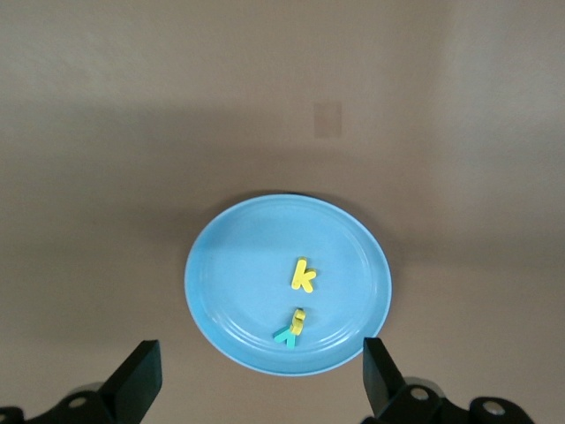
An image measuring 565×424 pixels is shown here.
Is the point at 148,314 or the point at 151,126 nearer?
the point at 151,126

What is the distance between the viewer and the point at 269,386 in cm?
39.8

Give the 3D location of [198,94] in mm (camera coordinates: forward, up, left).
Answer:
(299, 107, 76)

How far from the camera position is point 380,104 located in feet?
0.96

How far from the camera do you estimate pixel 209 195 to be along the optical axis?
32.8 cm

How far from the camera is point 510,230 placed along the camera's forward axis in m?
0.32

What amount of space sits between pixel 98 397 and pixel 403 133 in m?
0.28

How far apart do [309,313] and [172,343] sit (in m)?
0.16

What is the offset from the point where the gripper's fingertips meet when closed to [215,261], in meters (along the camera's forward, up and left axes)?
(0.175, 0.017, 0.058)

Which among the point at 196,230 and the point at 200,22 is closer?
the point at 200,22

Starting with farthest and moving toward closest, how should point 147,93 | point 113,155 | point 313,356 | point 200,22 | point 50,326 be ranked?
point 50,326 → point 313,356 → point 113,155 → point 147,93 → point 200,22

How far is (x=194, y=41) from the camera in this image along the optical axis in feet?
0.94

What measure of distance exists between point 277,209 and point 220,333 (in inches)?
5.87

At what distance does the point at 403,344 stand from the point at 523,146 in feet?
0.74

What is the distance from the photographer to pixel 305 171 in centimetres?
31.5

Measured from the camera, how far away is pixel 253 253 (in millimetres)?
338

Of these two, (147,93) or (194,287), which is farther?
(194,287)

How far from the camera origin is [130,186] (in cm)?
33.0

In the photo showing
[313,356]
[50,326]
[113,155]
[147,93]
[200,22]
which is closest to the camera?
[200,22]

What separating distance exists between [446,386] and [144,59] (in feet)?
1.49

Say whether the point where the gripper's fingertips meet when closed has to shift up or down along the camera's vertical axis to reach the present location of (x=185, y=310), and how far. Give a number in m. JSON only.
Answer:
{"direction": "down", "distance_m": 0.041}

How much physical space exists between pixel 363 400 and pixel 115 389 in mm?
355

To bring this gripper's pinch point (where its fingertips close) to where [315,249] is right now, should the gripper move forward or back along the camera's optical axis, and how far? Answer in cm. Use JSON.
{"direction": "forward", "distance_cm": 16.8}

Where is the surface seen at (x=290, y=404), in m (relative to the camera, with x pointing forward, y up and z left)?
(0.404, -0.224, -0.006)

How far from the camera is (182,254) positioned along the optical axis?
350mm

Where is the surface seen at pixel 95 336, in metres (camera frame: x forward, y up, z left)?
(0.391, -0.139, 0.218)

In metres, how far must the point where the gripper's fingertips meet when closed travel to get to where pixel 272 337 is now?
0.21
